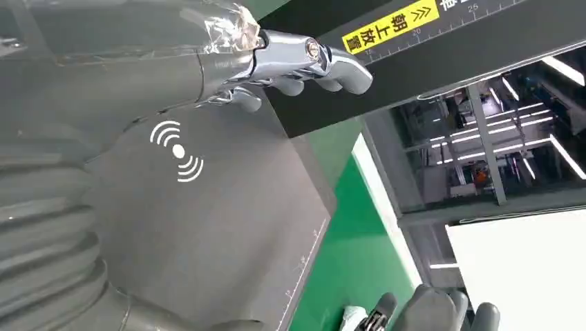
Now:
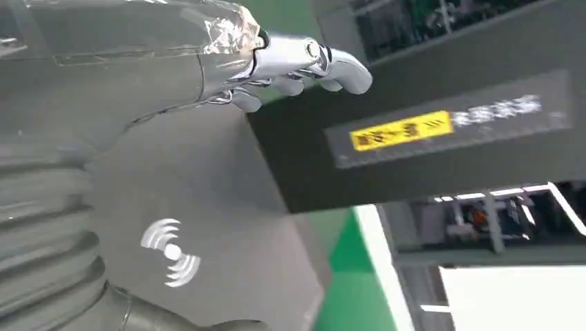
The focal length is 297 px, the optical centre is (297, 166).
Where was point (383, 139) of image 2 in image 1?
[373, 38]
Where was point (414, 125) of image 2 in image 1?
[402, 17]
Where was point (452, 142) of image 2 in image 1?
[439, 29]
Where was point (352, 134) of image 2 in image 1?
[344, 39]
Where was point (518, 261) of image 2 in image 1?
[521, 209]
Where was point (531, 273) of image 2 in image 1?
[534, 220]
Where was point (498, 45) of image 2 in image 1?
out of view
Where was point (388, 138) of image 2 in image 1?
[378, 37]
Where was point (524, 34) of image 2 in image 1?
out of view
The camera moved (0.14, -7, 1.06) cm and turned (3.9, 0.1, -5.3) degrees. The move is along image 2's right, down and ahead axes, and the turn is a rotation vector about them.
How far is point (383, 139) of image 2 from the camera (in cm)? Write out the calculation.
In image 1: (373, 38)
Lens distortion: small
Without the rotation = (373, 38) rotated by (-3.9, -0.1, 5.3) degrees = (381, 69)
Shift in y = 69 - 139 = -70 px
Pixels from centre = 69 - 166 = -97 px
Depth = (focal length * move down - pixels from centre * move ahead) / shift = (297 * (-7) - (-97) * 1.06) / (-70) = (-2079 - (-102.82)) / (-70) = -1976.18 / (-70) = 28.2 cm
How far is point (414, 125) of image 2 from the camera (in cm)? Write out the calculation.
In image 1: (402, 17)
Lens distortion: small
Without the rotation = (402, 17) rotated by (-3.9, -0.1, 5.3) degrees = (410, 51)
Shift in y = 51 - 125 = -74 px
Pixels from centre = 51 - 166 = -115 px
Depth = (focal length * move down - pixels from centre * move ahead) / shift = (297 * (-7) - (-115) * 1.06) / (-74) = (-2079 - (-121.9)) / (-74) = -1957.1 / (-74) = 26.4 cm
